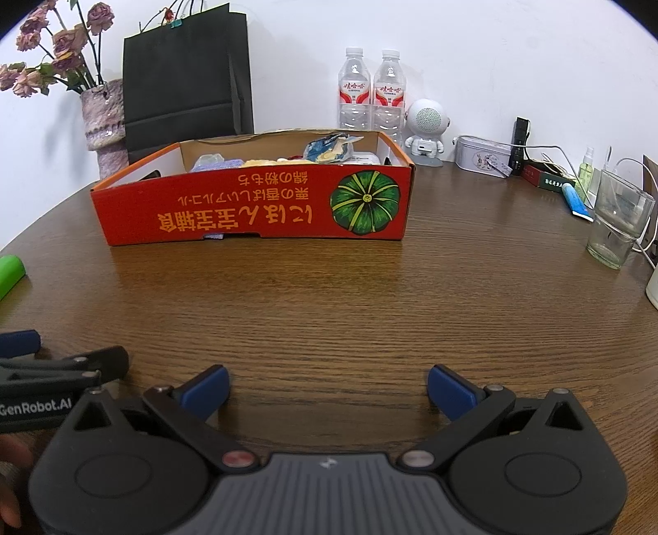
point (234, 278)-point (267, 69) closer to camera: Point (234, 278)
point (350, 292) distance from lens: 21.7 centimetres
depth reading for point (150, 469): 4.7 centimetres
